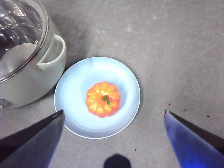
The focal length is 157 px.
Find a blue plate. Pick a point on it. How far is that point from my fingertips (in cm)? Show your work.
Where the fingertips would meet: pixel (114, 113), depth ≈ 13.4 cm
Blue plate: pixel (72, 98), depth ≈ 38.8 cm
Ahead = object depth - fingertip depth = 38.8 - 13.4 = 25.4 cm
Right of the fingertips ≈ -10.5 cm
Down from the fingertips ≈ 1.0 cm
Distance = √(ahead² + right² + down²) = √(25.4² + (-10.5)² + 1.0²) = 27.5 cm
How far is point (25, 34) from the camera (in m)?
0.419
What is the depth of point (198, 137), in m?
0.087
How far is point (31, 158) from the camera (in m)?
0.081
